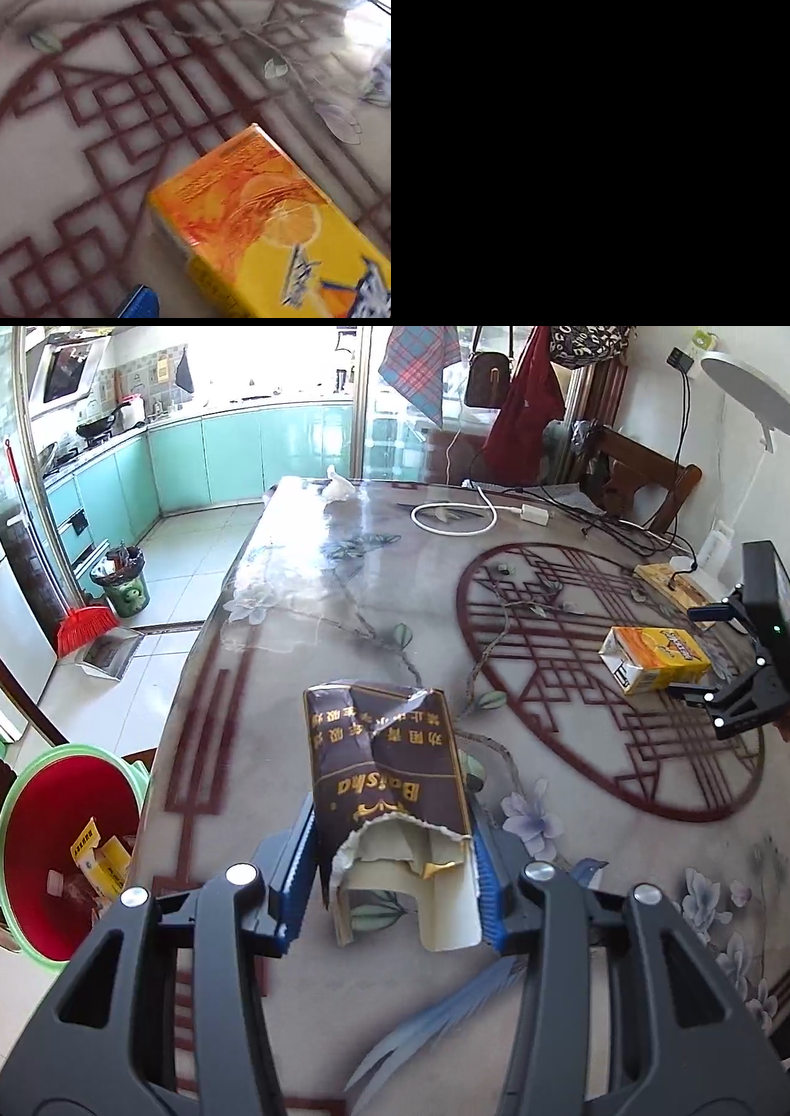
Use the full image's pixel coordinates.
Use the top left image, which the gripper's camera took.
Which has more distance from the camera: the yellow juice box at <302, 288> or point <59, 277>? point <59, 277>
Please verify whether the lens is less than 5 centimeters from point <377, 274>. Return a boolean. false
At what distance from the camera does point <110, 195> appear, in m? 0.17 meters.
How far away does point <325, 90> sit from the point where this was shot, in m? Somewhere near 0.22 meters.
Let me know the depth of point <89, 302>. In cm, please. It's 14 centimeters away.
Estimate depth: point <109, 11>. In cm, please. Approximately 23 centimeters.
